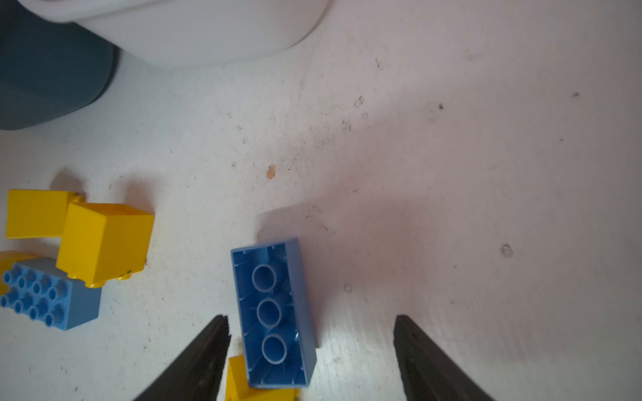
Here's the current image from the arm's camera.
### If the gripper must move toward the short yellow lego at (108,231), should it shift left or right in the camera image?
left

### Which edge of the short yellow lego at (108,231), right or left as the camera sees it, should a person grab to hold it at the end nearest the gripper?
right

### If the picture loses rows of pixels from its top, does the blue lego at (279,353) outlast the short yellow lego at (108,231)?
yes

